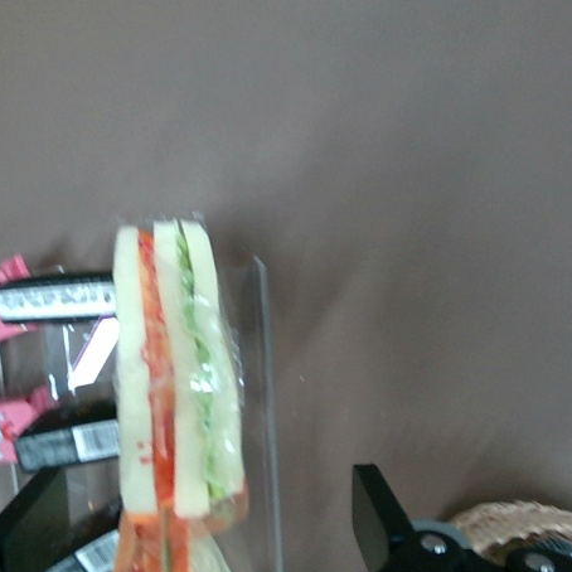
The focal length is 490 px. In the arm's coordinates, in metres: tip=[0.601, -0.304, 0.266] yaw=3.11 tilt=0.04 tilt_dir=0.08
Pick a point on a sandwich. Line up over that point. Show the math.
Sandwich: pixel (178, 366)
Going straight down, the gripper lands at: (227, 411)
Offset right in the picture ≈ -0.022 m
Offset up in the picture ≈ 0.018 m
Picture right, in the arm's axes = (cos(yaw), sin(yaw)) = (cos(3.11), sin(3.11)) = (-1.000, 0.032)
Picture up, in the arm's axes = (-sin(yaw), cos(yaw)) = (-0.032, -1.000)
Move = offset right * picture right + offset up * picture up = -0.022 * (-1.000, 0.032) + 0.018 * (-0.032, -1.000) = (0.021, -0.019) m
Target = tip + move = (0.601, -0.304) + (0.021, -0.019) = (0.622, -0.323) m
Distance to move = sqrt(0.021^2 + (-0.019)^2) = 0.028 m
Lined up before the move (within 0.02 m)? 0.028 >= 0.02, so no
